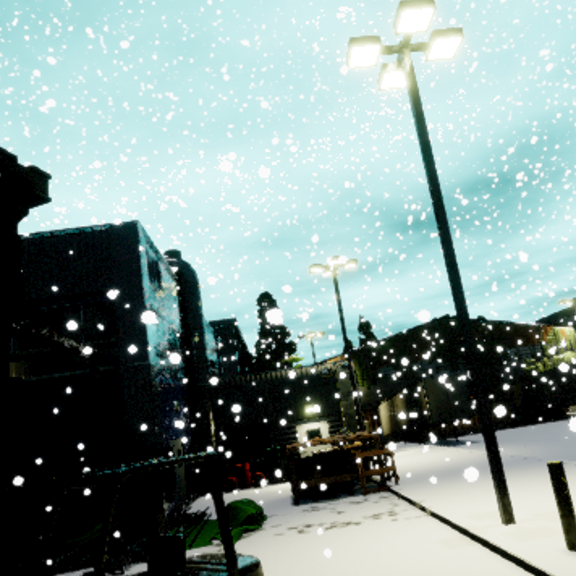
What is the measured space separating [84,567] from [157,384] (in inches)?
315

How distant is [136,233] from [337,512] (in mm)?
11333

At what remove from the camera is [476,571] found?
7.04m

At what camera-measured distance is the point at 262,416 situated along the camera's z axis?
24.7 m

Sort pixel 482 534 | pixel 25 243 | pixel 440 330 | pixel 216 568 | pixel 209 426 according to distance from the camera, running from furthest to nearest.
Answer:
pixel 440 330, pixel 209 426, pixel 25 243, pixel 482 534, pixel 216 568

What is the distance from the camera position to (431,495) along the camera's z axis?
42.0 ft

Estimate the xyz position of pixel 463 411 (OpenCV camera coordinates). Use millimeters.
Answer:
(10384, 7460, 30010)

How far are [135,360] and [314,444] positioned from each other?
21.3 ft

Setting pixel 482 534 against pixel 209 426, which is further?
pixel 209 426

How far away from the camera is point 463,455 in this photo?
21.1m

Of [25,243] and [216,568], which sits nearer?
[216,568]

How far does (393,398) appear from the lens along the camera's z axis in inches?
1518

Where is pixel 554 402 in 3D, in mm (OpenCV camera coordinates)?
(20208, 8832, 38311)

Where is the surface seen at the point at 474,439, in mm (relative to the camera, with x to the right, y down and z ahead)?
(11898, 9781, 32200)

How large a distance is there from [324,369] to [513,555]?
11381mm

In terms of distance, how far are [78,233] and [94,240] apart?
2.06ft

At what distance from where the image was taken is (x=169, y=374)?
67.3 ft

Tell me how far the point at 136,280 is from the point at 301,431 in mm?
11399

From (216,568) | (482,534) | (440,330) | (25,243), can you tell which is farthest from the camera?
(440,330)

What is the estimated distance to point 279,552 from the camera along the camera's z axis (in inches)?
395

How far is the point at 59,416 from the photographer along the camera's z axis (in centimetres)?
1687

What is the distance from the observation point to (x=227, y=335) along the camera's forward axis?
6173 centimetres
